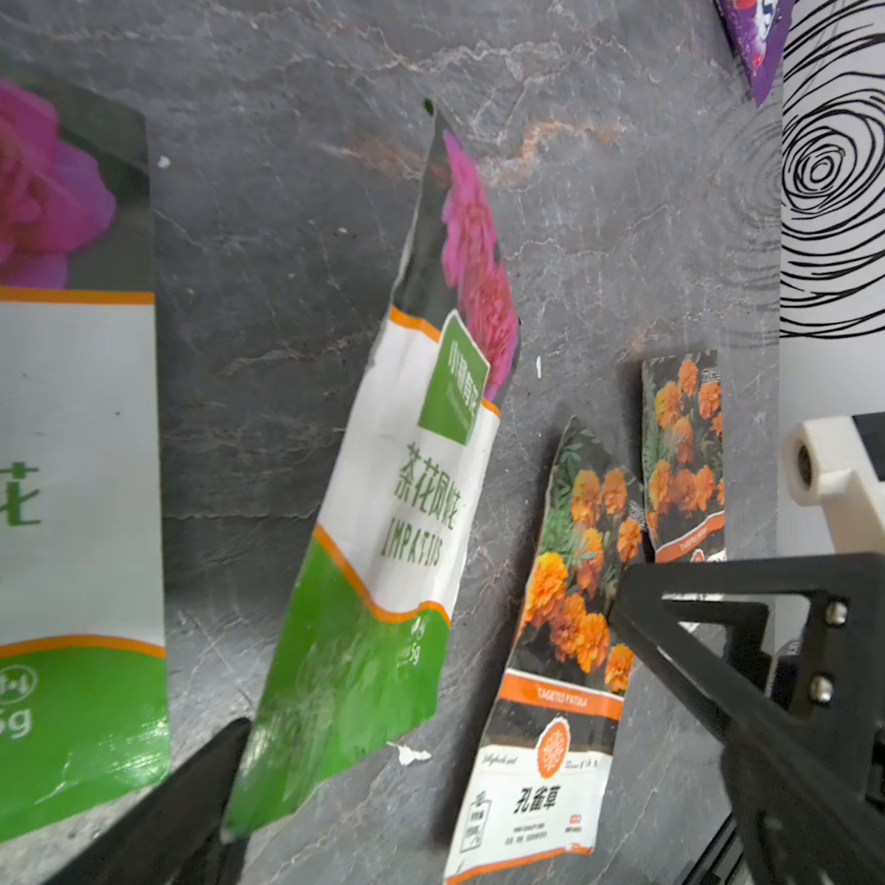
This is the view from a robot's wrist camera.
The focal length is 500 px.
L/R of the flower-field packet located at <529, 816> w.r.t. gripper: right
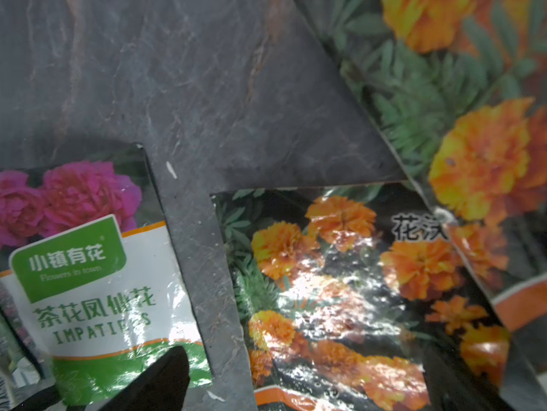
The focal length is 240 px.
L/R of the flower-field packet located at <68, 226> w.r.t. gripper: left
